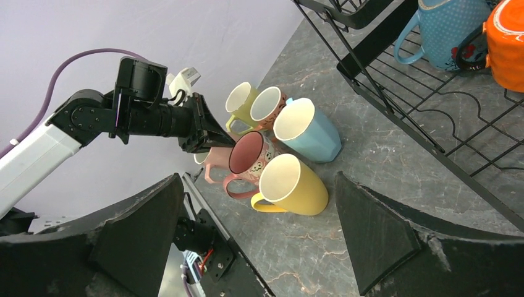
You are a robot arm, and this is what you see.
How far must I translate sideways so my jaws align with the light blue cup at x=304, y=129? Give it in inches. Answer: Right by 2.7in.
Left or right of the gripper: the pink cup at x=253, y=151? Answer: Left.
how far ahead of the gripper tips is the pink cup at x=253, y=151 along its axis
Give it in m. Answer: Approx. 0.212m.
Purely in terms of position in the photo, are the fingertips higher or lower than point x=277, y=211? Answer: Higher.
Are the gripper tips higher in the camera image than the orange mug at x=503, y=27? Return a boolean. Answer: False.
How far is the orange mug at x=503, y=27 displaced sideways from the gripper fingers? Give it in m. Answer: Right by 0.253m.
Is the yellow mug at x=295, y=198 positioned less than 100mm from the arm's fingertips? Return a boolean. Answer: False
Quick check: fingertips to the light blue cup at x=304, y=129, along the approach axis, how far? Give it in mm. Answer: Approx. 200mm.
